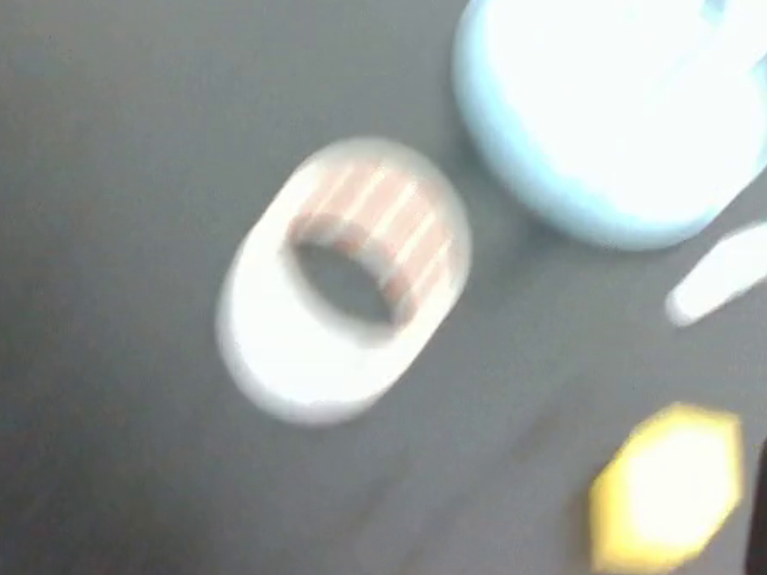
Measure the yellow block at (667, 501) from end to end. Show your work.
Real size ≈ 8.3 cm
Endpoints: (667, 409), (667, 572)
Apparent size = 572 − 409 = 163 px
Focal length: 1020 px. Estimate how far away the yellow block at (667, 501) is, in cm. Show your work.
Depth = focal length × real size ÷ apparent size = 1020 × 8.3 ÷ 163 = 51.9 cm
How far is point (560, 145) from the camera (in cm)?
58.7
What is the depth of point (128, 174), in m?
0.48
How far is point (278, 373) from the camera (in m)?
0.47
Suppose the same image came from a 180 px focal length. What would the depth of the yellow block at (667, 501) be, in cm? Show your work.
Depth = focal length × real size ÷ apparent size = 180 × 8.3 ÷ 163 = 9.2 cm
